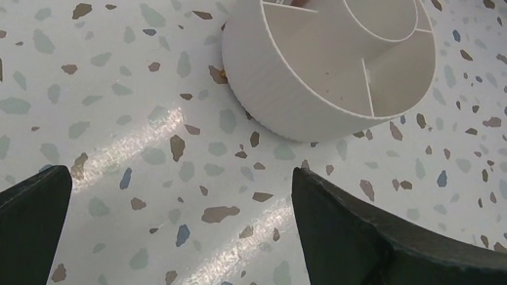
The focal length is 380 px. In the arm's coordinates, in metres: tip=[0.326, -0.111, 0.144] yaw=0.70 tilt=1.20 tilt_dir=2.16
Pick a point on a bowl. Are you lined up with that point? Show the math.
Bowl: pixel (292, 91)
Spot straight below the gripper: (132, 208)
Error right in the image ≈ 0.087 m
Error up in the image ≈ 0.067 m
Image right, in the arm's axes = (cos(yaw), sin(yaw)) = (cos(0.70), sin(0.70)) = (0.765, 0.644)
Image up, in the arm's axes = (-sin(yaw), cos(yaw)) = (-0.644, 0.765)
Move = error right · image right + error up · image up = 0.087 · (0.765, 0.644) + 0.067 · (-0.644, 0.765) = (0.023, 0.107) m
Target = tip + move = (0.326, -0.111) + (0.023, 0.107) = (0.349, -0.004) m
Distance to move = √(0.023² + 0.107²) = 0.109 m
Lined up (within 0.02 m)? 0.109 ≥ 0.02, so no
